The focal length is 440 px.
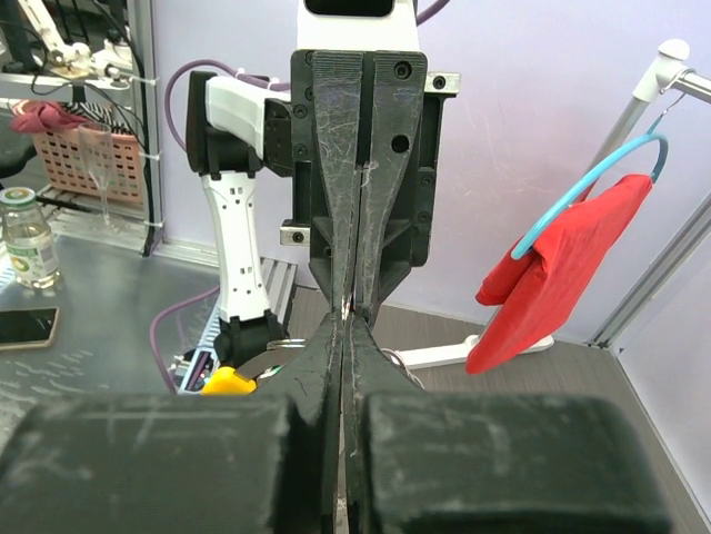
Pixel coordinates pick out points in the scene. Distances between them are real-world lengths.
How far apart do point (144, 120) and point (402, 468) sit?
830 millimetres

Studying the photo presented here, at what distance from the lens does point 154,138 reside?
0.755 meters

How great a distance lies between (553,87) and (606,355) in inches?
23.15

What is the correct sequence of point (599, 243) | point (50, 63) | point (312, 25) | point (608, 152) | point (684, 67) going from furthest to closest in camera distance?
point (50, 63)
point (599, 243)
point (608, 152)
point (684, 67)
point (312, 25)

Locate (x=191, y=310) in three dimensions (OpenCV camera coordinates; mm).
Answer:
(-282, 70, 777)

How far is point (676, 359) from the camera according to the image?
81.1 cm

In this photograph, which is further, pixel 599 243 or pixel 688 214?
pixel 688 214

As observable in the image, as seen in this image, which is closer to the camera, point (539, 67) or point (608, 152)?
point (608, 152)

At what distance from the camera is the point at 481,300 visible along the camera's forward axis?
1.955ft

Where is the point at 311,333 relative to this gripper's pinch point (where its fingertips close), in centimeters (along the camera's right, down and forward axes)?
(-6.8, 9.5, 65.8)

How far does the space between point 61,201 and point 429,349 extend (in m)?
0.832

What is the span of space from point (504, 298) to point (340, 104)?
449 mm

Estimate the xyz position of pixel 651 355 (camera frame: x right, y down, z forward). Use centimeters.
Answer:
(60.8, 16.8, 86.8)

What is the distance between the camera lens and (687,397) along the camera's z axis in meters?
0.774

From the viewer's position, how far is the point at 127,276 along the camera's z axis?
2.642 ft

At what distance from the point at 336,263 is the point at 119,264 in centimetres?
79.1

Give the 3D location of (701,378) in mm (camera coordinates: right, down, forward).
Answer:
(615, 186, 754)

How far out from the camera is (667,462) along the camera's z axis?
0.752m

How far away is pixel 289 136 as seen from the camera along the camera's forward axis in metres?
0.344

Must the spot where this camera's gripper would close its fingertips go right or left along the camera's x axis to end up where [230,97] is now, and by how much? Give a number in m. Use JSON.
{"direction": "left", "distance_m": 0.123}

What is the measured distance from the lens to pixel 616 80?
2.214 feet

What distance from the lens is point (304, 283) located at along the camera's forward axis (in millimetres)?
916

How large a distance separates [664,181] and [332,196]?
83.6cm

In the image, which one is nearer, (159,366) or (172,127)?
(159,366)

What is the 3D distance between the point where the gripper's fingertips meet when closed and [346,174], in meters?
0.063

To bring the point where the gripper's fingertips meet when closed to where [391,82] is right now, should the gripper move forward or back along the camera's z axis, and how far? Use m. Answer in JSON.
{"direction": "forward", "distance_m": 0.035}

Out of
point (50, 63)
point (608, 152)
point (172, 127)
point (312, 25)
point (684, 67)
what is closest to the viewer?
point (312, 25)
